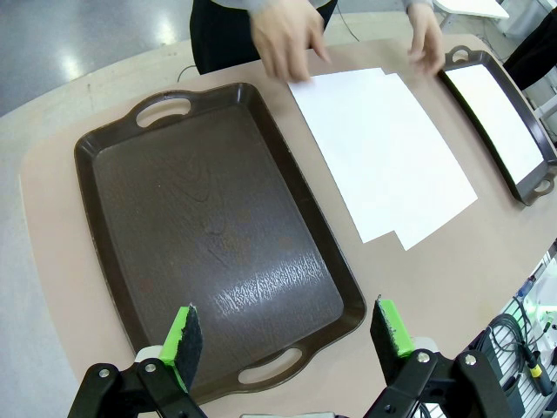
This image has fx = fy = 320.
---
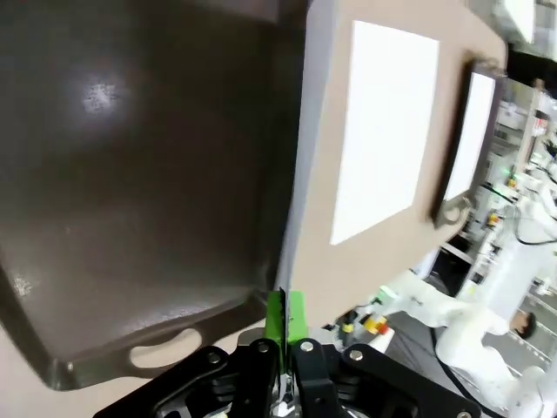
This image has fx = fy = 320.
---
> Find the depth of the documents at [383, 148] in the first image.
roughly 497 millimetres
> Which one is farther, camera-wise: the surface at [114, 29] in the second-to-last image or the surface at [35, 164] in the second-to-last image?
the surface at [114, 29] in the second-to-last image
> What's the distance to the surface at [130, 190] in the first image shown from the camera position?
roughly 396 millimetres
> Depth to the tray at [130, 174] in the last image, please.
roughly 216 millimetres
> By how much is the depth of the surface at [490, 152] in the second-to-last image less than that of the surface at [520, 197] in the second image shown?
1407 millimetres
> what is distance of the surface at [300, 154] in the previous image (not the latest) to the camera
roughly 463 millimetres
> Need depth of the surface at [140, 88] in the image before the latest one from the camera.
roughly 1422 millimetres
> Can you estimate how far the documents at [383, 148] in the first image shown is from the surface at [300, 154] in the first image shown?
roughly 147 millimetres
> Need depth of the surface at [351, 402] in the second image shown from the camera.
roughly 98 millimetres
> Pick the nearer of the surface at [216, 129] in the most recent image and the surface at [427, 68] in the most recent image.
the surface at [216, 129] in the most recent image
